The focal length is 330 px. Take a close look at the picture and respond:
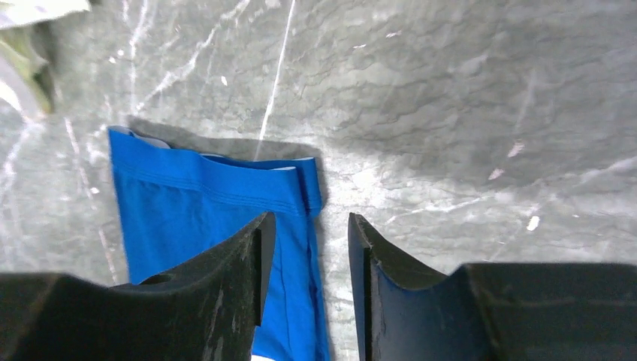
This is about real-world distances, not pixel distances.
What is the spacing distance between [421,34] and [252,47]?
0.092 m

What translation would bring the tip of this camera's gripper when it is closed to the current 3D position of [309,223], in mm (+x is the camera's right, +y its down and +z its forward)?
(-3, 8, 49)

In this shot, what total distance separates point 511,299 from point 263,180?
170 mm

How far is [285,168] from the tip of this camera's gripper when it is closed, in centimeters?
4.9

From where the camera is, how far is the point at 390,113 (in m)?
0.169

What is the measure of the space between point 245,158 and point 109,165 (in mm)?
135

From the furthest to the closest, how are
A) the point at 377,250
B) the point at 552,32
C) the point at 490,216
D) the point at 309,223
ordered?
the point at 309,223
the point at 490,216
the point at 552,32
the point at 377,250

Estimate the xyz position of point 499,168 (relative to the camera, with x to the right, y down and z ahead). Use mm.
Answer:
(86, -5, 159)

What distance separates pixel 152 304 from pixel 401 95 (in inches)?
5.78

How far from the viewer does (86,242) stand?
1.041 ft

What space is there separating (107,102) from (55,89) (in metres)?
0.057

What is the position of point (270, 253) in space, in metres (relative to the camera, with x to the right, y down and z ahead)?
(-0.026, 0.036, 0.158)

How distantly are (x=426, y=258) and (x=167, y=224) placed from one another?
0.186 metres

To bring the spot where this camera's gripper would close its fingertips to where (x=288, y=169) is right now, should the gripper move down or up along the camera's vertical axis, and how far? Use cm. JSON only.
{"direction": "up", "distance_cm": 2.4}

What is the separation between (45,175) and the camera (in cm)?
30.4

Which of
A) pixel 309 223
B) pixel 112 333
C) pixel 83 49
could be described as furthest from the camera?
pixel 83 49

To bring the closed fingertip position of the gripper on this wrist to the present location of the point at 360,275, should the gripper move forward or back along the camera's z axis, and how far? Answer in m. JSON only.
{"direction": "back", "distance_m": 0.050}

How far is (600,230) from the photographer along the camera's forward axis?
152mm

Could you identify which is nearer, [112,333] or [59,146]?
[112,333]

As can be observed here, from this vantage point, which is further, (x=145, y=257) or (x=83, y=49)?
(x=145, y=257)

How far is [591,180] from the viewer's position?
0.480ft

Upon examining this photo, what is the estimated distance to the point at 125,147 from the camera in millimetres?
229

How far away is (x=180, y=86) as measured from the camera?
0.212 metres

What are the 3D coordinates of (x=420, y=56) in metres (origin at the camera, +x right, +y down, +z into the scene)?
(0.046, -0.058, 0.155)

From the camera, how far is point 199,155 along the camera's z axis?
0.683ft

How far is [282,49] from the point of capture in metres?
0.178

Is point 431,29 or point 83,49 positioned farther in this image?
point 83,49
